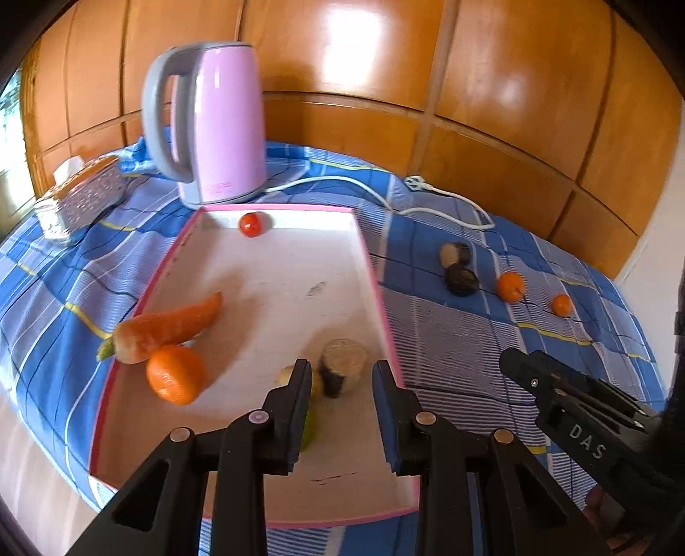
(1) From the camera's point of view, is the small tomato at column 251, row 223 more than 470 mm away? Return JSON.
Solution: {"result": false}
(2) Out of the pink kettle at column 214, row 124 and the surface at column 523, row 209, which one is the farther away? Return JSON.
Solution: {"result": "surface at column 523, row 209"}
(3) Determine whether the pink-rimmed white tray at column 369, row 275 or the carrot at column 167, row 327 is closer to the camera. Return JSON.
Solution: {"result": "carrot"}
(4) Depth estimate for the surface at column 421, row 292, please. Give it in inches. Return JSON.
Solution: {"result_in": 10.5}
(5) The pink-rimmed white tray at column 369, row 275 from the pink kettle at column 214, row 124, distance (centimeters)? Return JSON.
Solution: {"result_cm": 26.6}
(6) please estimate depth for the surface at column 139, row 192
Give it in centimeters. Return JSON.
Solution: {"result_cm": 36.0}
